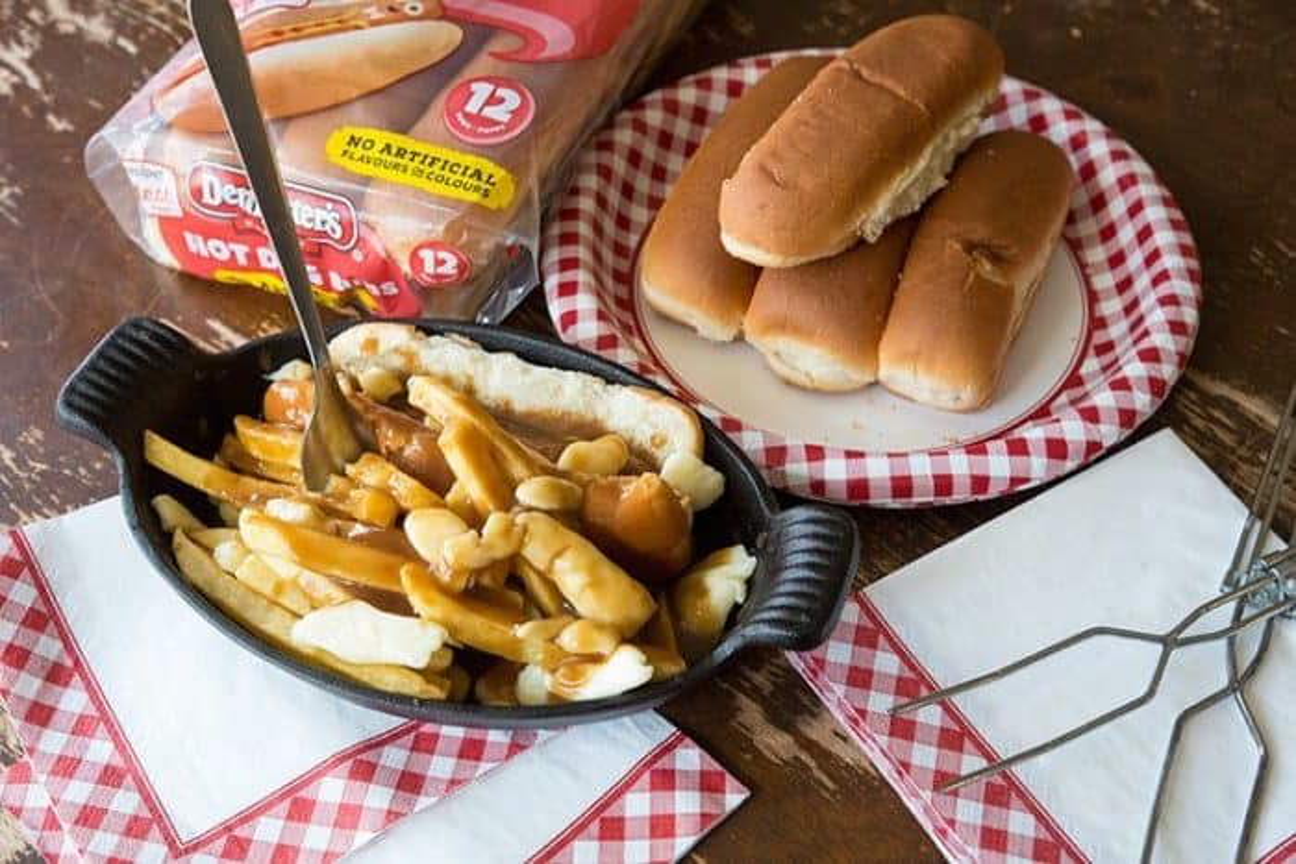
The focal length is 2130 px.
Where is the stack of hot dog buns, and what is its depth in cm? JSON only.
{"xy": [847, 226], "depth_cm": 83.0}
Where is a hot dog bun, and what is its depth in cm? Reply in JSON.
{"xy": [526, 391], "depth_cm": 75.4}
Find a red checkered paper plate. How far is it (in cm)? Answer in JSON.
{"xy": [871, 430], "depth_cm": 83.4}
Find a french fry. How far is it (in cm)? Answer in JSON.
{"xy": [284, 620], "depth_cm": 68.9}
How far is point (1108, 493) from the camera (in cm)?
78.6
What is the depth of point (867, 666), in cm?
73.3
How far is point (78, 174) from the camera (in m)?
0.908
